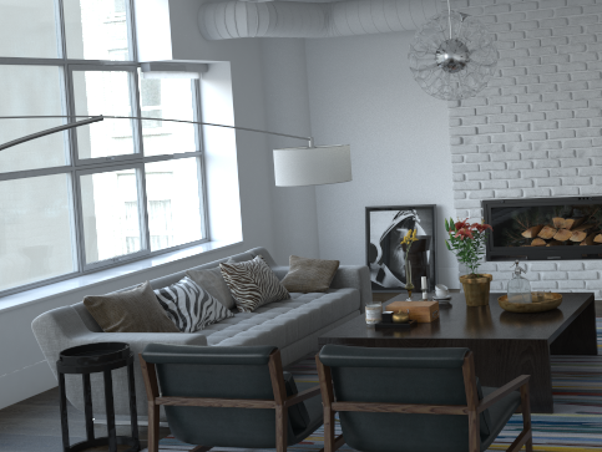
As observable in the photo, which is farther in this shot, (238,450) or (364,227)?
(364,227)

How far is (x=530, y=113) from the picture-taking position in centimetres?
885

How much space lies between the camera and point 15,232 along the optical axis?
25.2 meters

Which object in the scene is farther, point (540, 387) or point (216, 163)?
point (216, 163)

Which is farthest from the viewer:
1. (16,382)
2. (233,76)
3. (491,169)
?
(233,76)

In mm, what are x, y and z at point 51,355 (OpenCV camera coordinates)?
(-1330, 687, 6185)

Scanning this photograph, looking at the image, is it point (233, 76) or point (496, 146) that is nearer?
point (496, 146)

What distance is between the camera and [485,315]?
21.2ft

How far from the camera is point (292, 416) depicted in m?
4.96

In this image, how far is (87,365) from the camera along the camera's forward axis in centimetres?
562

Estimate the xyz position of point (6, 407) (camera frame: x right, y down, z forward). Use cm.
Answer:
(-177, 109, 702)

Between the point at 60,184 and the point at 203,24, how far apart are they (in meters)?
18.3

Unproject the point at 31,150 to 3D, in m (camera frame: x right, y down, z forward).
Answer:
(-6.15, -1.77, 25.99)

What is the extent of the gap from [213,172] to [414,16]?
223 cm

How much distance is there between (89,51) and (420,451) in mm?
38480

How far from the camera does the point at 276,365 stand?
4694 millimetres

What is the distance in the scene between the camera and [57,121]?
87.7ft

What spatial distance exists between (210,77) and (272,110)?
0.74 m

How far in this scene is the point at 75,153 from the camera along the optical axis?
8.20m

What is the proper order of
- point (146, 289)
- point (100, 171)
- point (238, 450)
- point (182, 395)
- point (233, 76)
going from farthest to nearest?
point (233, 76)
point (100, 171)
point (146, 289)
point (238, 450)
point (182, 395)

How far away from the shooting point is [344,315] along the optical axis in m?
7.65

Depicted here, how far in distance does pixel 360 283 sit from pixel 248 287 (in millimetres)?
978

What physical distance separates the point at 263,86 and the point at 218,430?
5.65 metres
